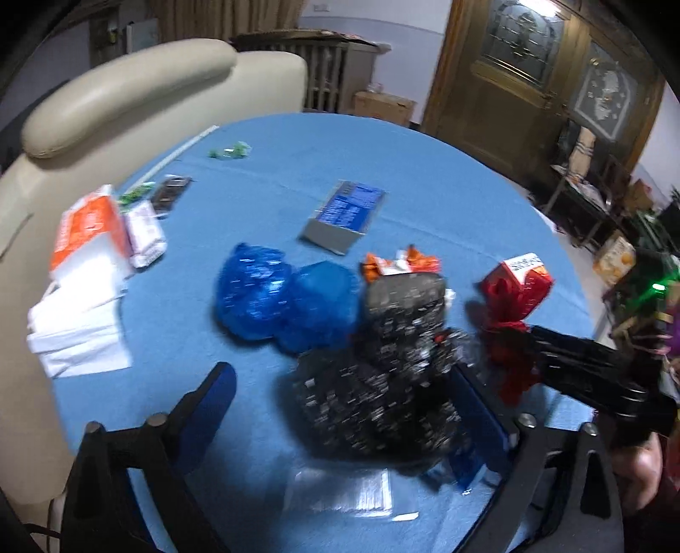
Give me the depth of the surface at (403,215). approx. 13.1 in
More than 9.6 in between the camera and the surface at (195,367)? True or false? false
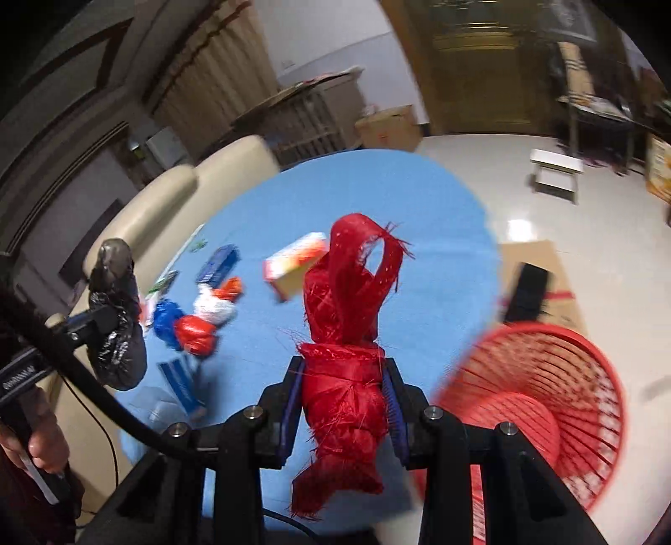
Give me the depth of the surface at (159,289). approx. 22.6 in
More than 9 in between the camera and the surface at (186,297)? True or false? true
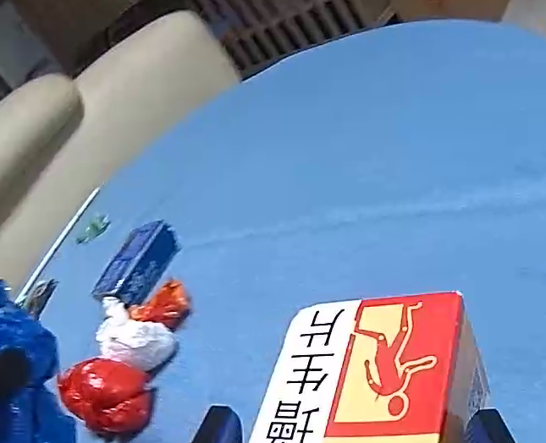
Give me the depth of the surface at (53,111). approx. 34.3 in
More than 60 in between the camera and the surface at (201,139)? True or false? false
